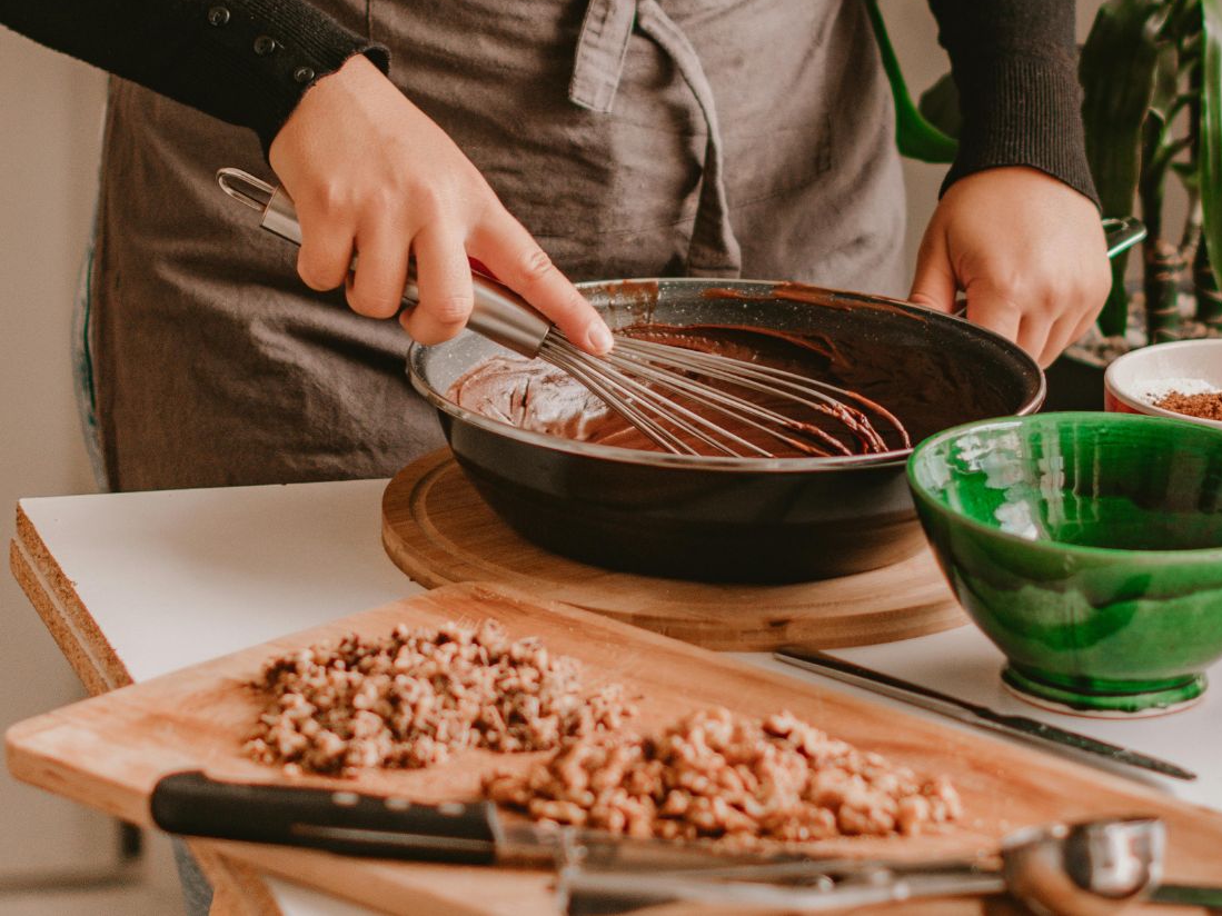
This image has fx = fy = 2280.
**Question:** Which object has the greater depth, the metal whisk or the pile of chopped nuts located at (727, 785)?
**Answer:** The metal whisk, it's more distant.

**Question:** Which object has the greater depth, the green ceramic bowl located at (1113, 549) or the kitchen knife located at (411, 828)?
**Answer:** The green ceramic bowl, it's more distant.

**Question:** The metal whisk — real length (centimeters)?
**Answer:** I'd put the metal whisk at 31.6 cm.

